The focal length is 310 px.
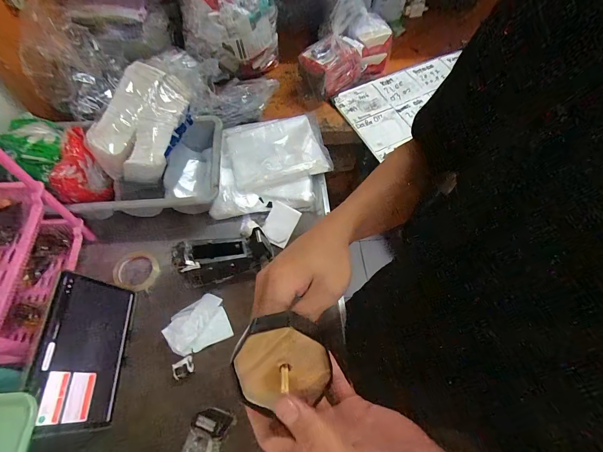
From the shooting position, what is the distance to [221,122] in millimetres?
871

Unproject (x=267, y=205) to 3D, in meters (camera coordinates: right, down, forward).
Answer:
(-0.087, -0.054, 0.791)

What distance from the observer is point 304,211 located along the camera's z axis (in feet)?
2.580

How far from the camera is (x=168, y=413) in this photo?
58.6cm

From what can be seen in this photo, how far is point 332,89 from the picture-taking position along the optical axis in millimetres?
955

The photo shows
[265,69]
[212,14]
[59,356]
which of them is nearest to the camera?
[59,356]

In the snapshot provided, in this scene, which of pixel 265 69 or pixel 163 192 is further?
pixel 265 69

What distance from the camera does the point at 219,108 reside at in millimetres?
886

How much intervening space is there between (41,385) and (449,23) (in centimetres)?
158.1

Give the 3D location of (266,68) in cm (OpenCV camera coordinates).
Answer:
(-11.8, -53.7, 104.5)

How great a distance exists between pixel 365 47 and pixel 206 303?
86.6 cm

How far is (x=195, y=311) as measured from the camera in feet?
2.111

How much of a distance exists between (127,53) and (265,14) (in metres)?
0.459

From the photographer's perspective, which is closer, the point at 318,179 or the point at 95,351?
the point at 95,351

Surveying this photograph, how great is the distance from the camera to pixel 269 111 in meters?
0.996

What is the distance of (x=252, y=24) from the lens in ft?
2.890

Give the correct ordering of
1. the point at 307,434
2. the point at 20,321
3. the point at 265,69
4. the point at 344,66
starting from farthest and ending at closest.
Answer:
the point at 265,69 > the point at 344,66 > the point at 20,321 > the point at 307,434

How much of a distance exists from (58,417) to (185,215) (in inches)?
17.52

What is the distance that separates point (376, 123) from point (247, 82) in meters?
0.403

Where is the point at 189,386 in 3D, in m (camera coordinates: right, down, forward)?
(-0.223, 0.320, 0.611)

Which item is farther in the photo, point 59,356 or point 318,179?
point 318,179

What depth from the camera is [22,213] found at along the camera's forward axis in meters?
0.601

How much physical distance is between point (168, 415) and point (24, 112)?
0.803 m
